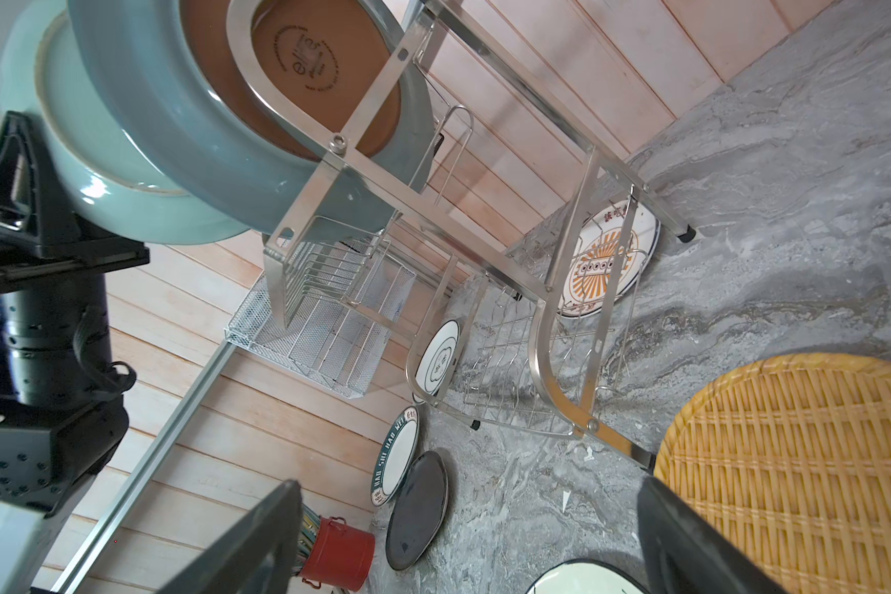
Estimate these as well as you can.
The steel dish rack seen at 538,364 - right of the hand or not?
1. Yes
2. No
1
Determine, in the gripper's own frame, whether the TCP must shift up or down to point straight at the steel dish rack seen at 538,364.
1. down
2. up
1
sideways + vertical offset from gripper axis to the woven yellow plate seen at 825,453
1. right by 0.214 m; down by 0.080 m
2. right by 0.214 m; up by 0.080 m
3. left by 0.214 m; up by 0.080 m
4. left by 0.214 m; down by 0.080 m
1
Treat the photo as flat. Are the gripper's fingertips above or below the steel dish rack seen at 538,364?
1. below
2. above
1
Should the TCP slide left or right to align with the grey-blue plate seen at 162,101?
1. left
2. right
1
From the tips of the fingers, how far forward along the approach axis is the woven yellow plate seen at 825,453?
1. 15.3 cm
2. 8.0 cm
2
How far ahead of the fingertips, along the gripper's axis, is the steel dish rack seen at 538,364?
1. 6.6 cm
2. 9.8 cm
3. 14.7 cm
3
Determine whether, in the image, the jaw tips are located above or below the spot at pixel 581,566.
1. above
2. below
1
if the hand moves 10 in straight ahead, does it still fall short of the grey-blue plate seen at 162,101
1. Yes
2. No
2
